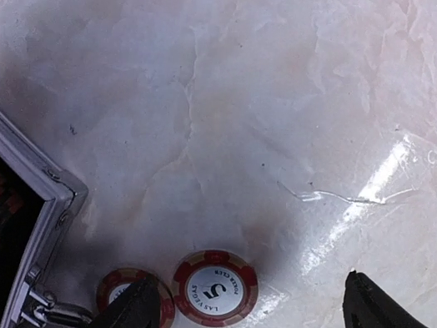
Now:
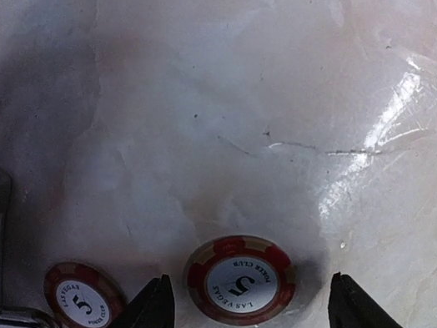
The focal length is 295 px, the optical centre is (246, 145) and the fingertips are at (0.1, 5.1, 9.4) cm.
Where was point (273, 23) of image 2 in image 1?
[323, 106]
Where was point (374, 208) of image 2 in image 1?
[376, 244]
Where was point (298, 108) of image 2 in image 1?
[333, 167]
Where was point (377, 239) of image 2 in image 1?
[377, 267]
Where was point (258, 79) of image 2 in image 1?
[309, 144]
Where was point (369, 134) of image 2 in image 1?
[378, 190]
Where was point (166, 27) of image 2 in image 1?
[248, 95]
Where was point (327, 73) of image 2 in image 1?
[355, 145]
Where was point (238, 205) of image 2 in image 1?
[284, 234]
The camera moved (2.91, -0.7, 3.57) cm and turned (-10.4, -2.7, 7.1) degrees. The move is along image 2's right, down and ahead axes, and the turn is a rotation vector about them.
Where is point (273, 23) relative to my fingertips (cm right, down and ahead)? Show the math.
In image 1: (323, 106)
Lens distortion: small
With the camera's turn undone = (323, 106) rotated by (10.4, 2.7, -7.1) degrees = (333, 38)
Disparity in x = 333 − 273 = 60 px
Pixels from centre = 333 − 246 = 87 px
Depth = (focal length × move right − pixels from centre × move ahead) ÷ disparity = (295 × 2.91 − 87 × 3.57) ÷ 60 = (858.45 − 310.59) ÷ 60 = 547.86 ÷ 60 = 9.1 cm
Right of the camera ≈ 0.9 cm
Down from the camera ≈ -4.0 cm
Offset = (right, down, depth) − fingertips = (0.9, -4.0, 9.1) − (0.1, 5.1, 9.4) = (0.8, -9.1, -0.3) cm
Between the fingers? no
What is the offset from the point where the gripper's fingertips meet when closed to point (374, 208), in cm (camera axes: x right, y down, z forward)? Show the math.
In image 1: (376, 244)
Lens distortion: too large to triangulate
Estimated depth ≈ 10.0 cm
Right of the camera ≈ 4.7 cm
Down from the camera ≈ 2.3 cm
Offset = (right, down, depth) − fingertips = (4.7, 2.3, 10.0) − (0.1, 5.1, 9.4) = (4.6, -2.8, 0.6) cm
Between the fingers? no
